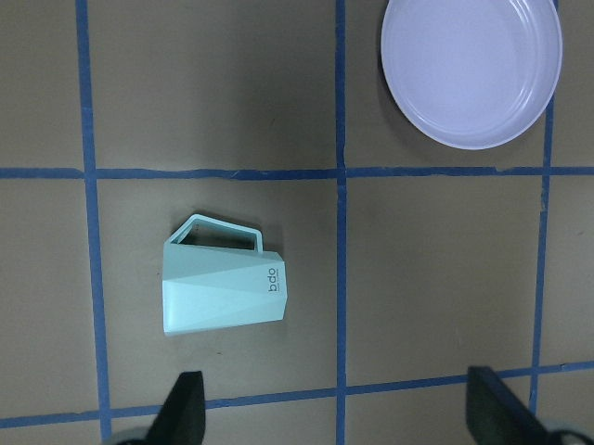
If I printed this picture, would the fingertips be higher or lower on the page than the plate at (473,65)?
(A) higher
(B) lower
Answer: B
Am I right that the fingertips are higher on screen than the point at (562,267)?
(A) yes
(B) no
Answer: B
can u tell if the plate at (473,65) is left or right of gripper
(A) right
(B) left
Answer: A
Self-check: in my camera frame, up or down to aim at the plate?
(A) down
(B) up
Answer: B
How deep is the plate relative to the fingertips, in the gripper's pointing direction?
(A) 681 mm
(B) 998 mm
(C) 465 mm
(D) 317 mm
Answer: D
